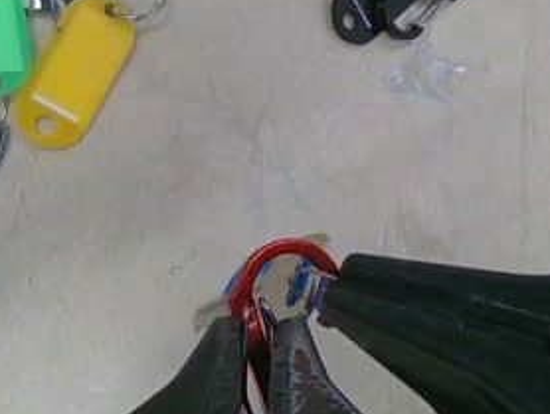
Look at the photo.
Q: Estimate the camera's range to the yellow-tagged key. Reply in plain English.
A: Depth: 22.3 cm.
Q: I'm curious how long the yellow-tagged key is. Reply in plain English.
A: About 4.9 cm, I think.
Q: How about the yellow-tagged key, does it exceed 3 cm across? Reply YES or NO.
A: NO.
